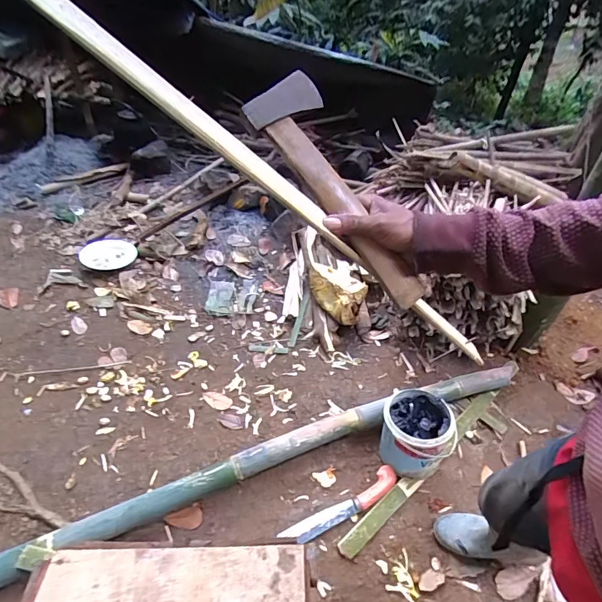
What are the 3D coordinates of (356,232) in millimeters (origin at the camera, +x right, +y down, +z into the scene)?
(56, -69, 423)

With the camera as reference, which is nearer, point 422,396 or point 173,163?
point 422,396

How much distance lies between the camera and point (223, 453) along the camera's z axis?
1237mm

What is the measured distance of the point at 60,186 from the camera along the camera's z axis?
85.51 inches

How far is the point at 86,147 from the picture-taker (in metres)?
2.323

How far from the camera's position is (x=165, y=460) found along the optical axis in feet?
3.956

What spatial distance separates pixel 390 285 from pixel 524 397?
1302 millimetres

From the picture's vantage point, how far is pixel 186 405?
4.428 ft

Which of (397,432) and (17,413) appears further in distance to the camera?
(17,413)

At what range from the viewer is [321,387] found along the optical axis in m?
1.423

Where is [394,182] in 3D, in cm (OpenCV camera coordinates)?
(44.4, -56.4, 200.1)

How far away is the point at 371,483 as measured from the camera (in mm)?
1199

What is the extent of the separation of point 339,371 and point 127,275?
0.938 meters

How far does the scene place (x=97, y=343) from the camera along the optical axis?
147.6 cm

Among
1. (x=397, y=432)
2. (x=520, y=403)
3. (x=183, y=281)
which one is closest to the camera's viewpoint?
(x=397, y=432)

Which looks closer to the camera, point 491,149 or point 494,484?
point 494,484

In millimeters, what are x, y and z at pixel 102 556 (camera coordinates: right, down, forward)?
(-254, 327, 541)

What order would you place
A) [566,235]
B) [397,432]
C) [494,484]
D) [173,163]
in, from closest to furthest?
[566,235]
[494,484]
[397,432]
[173,163]

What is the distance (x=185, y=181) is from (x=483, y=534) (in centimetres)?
207.7

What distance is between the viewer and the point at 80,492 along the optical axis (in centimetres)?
112.7

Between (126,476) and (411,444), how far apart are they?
77.9 cm

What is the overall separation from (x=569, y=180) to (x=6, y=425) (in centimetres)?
258.9

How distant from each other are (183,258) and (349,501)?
48.00 inches
